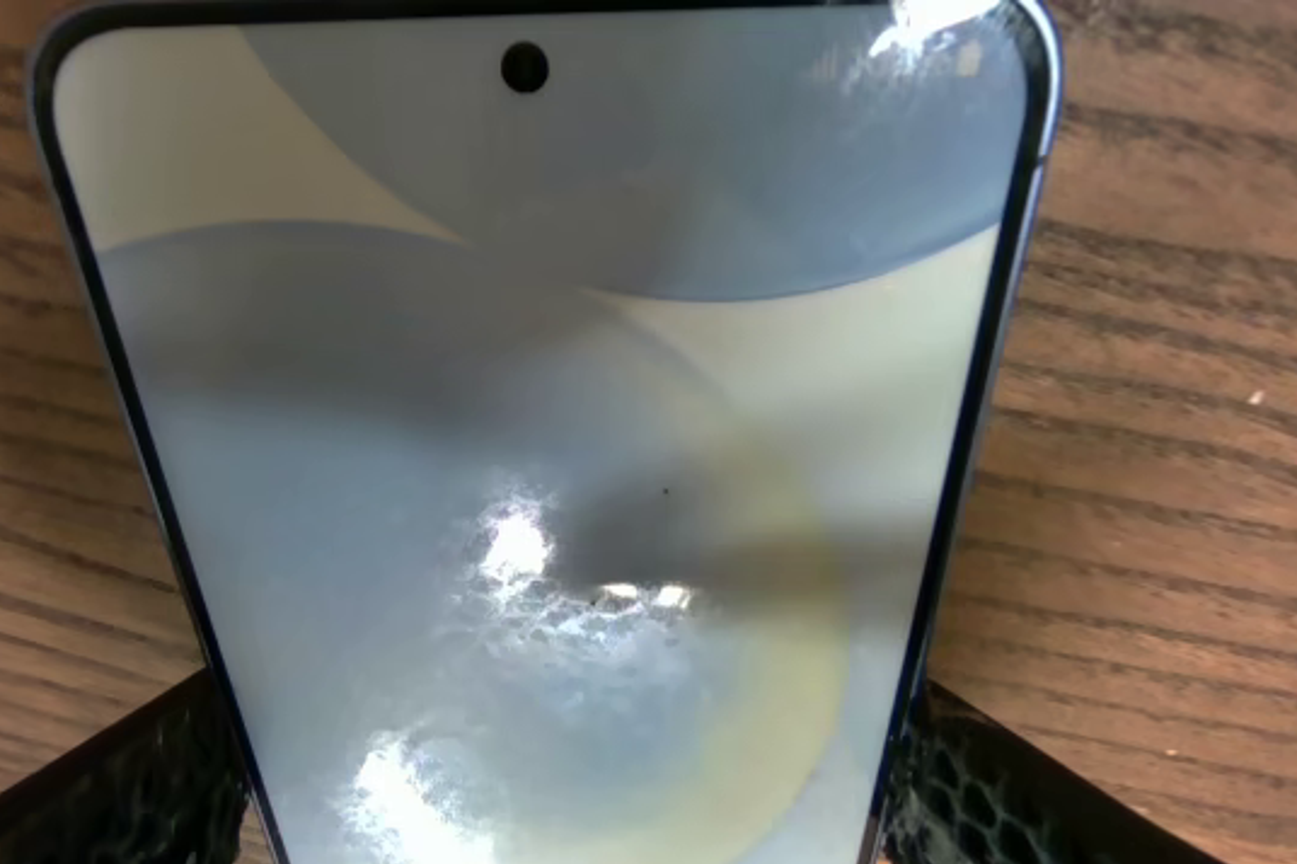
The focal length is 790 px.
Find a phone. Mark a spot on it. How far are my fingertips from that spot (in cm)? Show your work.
Where the fingertips would meet: at (573, 715), depth ≈ 9.5 cm
Phone: at (548, 267), depth ≈ 6.3 cm
Ahead = object depth - fingertip depth = 6.3 - 9.5 = -3.2 cm
Right of the fingertips ≈ -0.2 cm
Down from the fingertips ≈ -4.7 cm
Total distance = √(ahead² + right² + down²) = √((-3.2)² + (-0.2)² + (-4.7)²) = 5.7 cm
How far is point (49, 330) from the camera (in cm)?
7.4
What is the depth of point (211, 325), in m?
0.067
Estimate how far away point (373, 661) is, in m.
0.082
